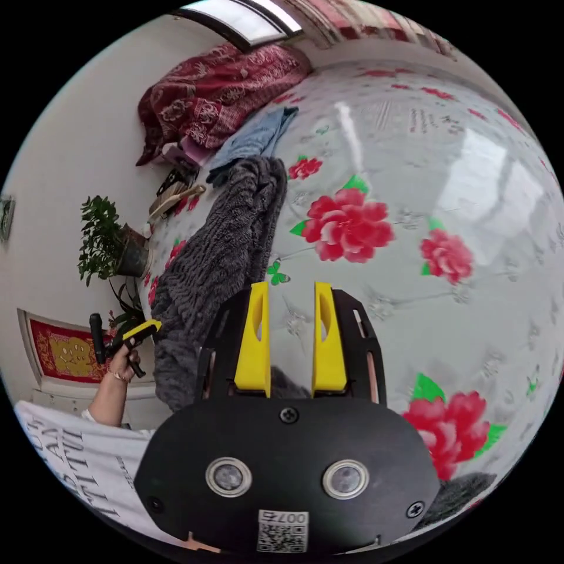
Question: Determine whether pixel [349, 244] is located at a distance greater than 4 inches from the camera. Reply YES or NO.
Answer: YES

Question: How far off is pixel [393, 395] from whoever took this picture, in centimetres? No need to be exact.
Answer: 16 centimetres

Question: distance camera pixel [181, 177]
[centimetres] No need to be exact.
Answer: 66 centimetres

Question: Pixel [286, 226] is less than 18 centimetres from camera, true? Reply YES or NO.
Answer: NO

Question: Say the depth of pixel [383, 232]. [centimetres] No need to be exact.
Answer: 21 centimetres

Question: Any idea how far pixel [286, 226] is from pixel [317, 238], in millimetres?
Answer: 69 millimetres

